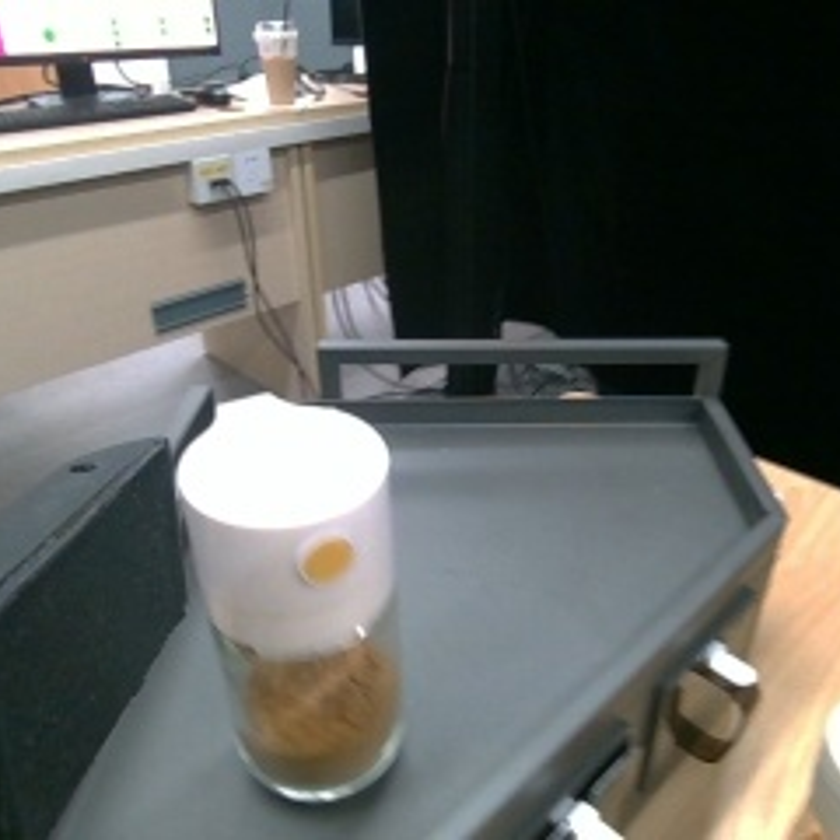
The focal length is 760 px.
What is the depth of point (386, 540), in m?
0.212
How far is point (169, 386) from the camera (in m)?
2.254
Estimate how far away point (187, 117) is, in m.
1.501
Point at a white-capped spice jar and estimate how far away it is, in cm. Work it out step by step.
Position in the image: (292, 607)
Edge pixels: (203, 603), (395, 593)
Apparent size = √((395 − 203)² + (603 − 593)²) = 192 px
Physical size ≈ 5.3 cm
Distance from the camera = focal length × physical size / apparent size = 760 × 5.3 / 192 = 21.0 cm
